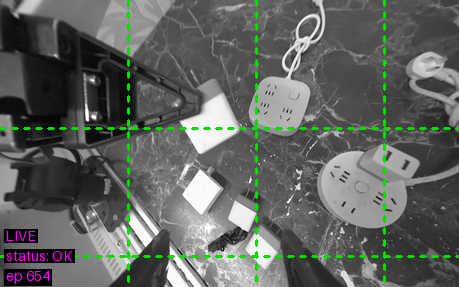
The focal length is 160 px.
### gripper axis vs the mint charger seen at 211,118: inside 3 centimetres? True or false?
False.

